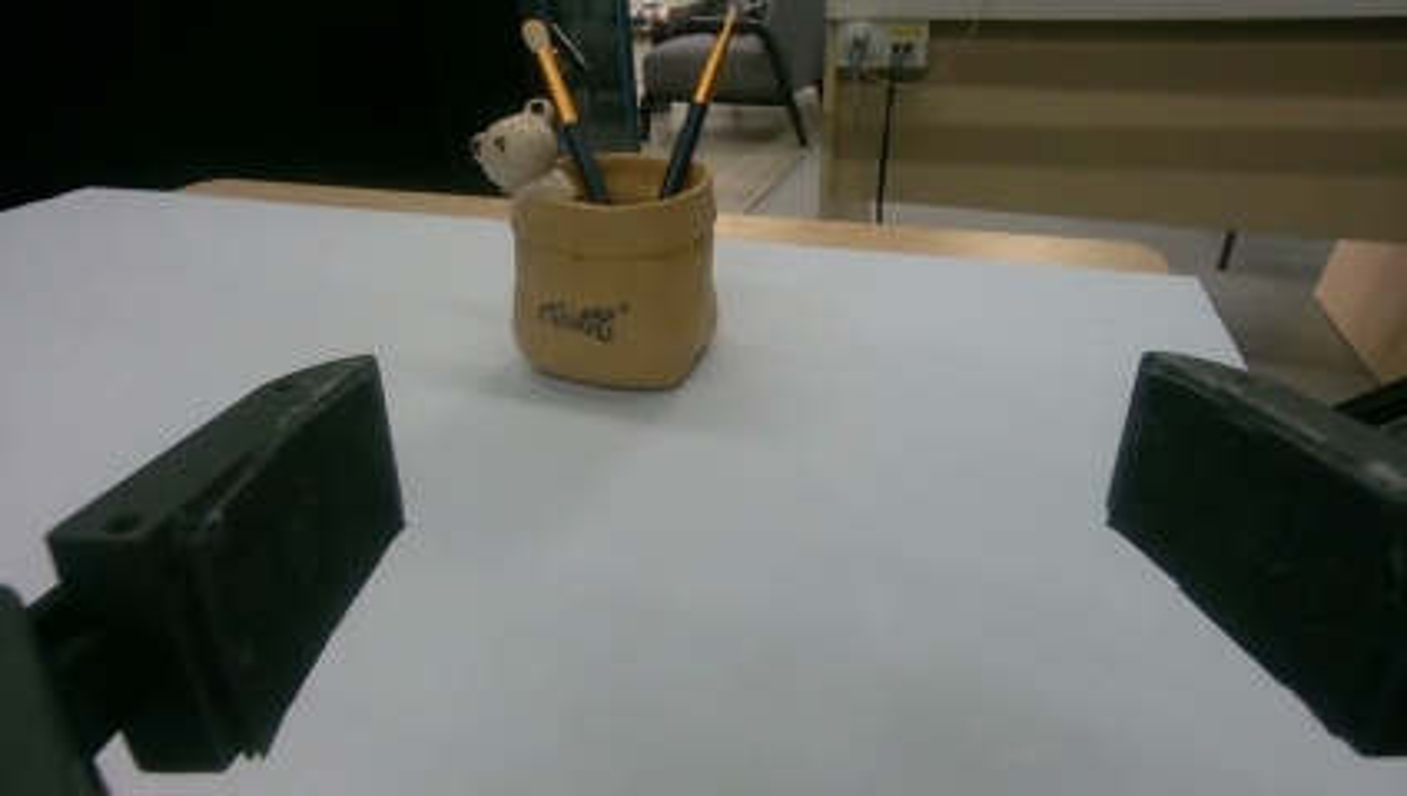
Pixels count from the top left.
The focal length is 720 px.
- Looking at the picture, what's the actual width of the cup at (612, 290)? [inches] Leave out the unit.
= 3
